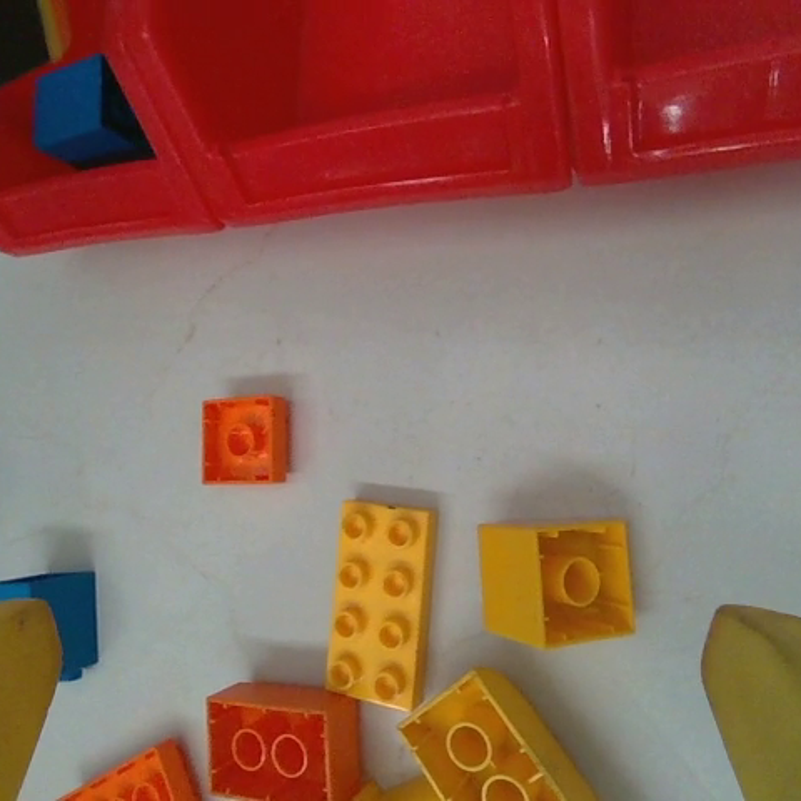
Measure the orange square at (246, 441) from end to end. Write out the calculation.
Physical span ≈ 3.1 cm
Edges: (246, 397), (246, 483)
Apparent span = 483 - 397 = 86 px
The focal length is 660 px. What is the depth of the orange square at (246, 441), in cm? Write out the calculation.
Distance = focal length · physical span / apparent span = 660 · 3.1 / 86 = 23.8 cm
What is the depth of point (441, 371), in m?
0.22
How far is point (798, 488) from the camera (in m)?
0.17
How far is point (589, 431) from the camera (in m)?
0.20
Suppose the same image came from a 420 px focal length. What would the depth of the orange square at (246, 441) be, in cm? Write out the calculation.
Distance = focal length · physical span / apparent span = 420 · 3.1 / 86 = 15.1 cm
